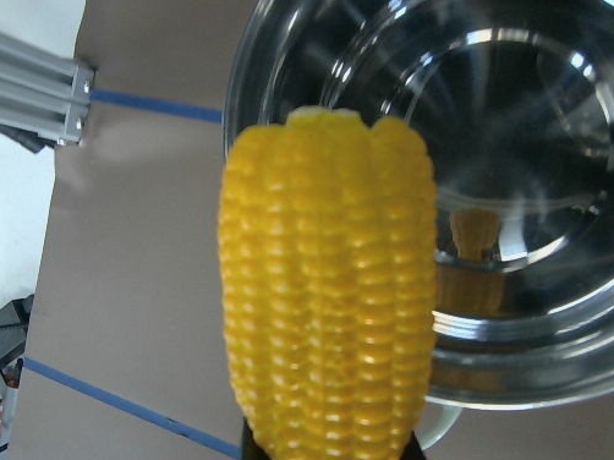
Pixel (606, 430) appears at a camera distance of 335mm.
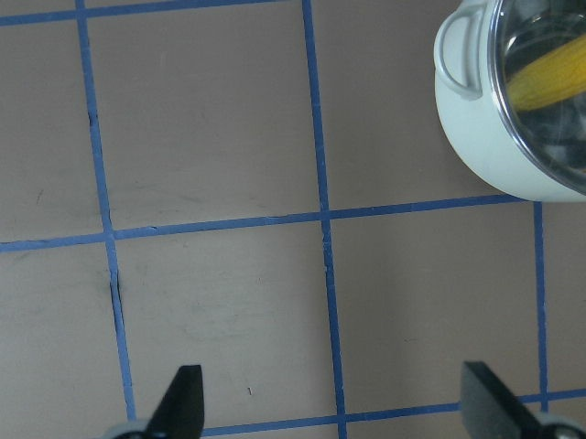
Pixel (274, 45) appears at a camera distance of 452mm.
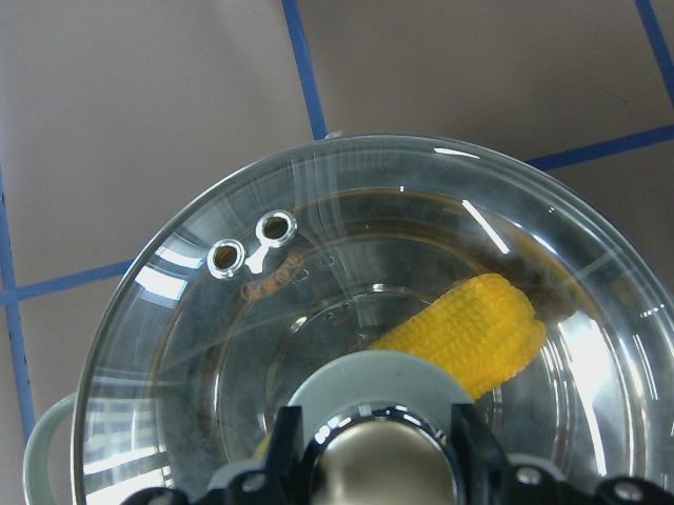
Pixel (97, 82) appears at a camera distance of 363mm.
